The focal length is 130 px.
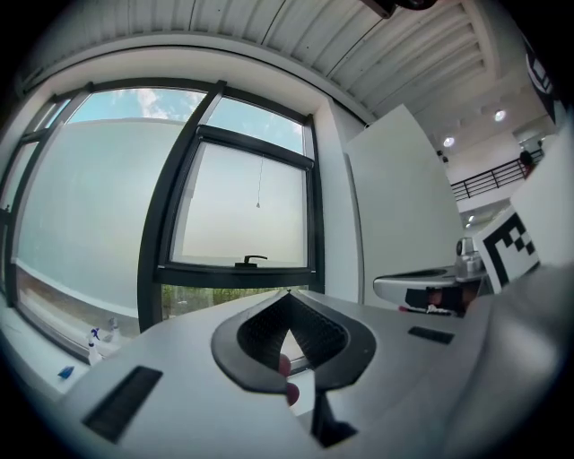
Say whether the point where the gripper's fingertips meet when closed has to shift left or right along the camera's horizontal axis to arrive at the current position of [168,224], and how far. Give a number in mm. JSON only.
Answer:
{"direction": "left", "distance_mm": 556}

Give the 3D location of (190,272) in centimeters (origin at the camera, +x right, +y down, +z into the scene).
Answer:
(-44.2, 20.8, 52.6)

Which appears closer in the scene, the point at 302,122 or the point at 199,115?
the point at 199,115

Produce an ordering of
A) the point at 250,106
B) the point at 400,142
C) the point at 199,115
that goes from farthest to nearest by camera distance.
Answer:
the point at 250,106 → the point at 199,115 → the point at 400,142

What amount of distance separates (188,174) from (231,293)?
0.70 metres

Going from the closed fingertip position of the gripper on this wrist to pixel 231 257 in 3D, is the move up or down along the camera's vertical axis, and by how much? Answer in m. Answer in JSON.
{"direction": "down", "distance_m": 0.109}

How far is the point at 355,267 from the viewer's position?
61.8 centimetres

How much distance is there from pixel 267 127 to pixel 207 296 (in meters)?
1.31

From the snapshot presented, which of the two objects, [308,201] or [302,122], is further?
[302,122]

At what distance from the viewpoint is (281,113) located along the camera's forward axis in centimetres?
110.1

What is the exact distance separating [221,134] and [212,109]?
372 mm

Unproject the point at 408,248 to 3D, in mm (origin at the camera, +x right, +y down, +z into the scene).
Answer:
(458, 80, 409)

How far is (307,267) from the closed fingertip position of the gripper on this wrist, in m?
0.76

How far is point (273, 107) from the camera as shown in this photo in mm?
1058

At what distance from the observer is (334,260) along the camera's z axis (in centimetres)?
76.3

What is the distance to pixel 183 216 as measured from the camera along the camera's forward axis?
606mm

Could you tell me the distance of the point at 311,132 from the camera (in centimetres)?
110.0

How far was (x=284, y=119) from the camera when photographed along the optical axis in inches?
45.00

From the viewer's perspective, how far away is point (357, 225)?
26.13 inches

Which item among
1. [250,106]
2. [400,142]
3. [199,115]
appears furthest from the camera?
[250,106]

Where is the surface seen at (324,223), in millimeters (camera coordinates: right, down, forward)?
(246, -26, 888)

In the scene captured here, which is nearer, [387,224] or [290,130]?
[387,224]

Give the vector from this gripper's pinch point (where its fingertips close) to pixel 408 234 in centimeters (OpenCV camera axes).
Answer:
(45.5, -2.7, 30.6)

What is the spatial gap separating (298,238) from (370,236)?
467 mm

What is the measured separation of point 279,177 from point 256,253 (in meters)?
0.55

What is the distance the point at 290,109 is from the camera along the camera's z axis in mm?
1128

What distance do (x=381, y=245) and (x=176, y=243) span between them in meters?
0.96
